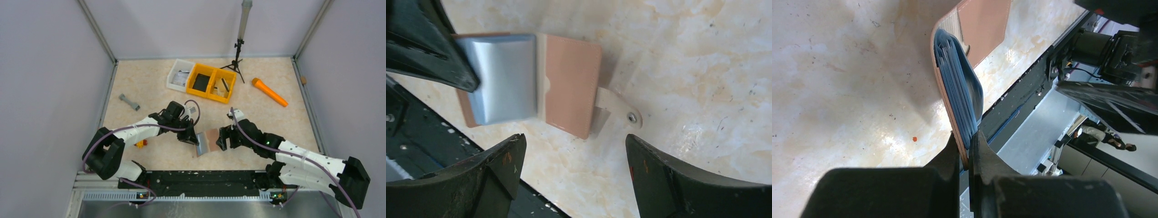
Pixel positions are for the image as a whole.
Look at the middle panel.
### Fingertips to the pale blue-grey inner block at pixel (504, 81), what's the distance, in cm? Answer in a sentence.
The fingertips are 9.5 cm from the pale blue-grey inner block at pixel (504, 81).

